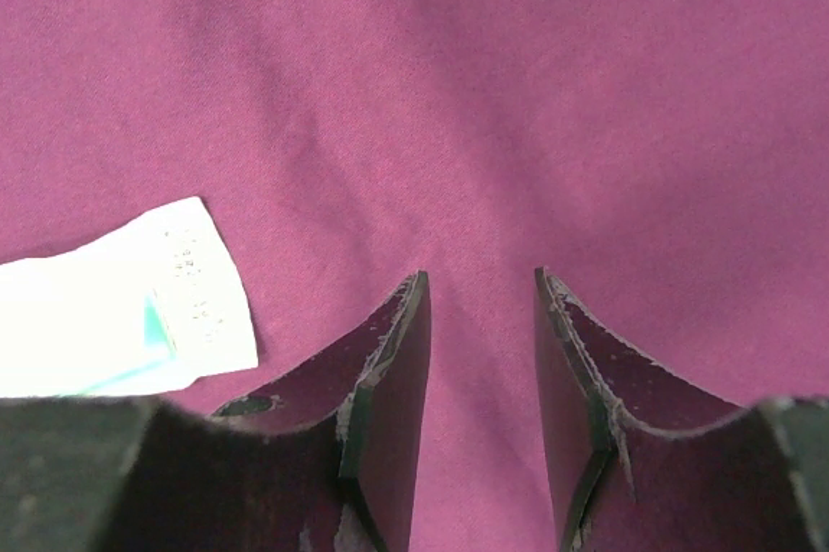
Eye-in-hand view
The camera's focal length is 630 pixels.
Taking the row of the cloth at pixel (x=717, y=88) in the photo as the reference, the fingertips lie below it.
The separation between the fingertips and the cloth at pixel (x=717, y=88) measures 114 millimetres.
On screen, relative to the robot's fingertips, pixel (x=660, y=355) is lower.
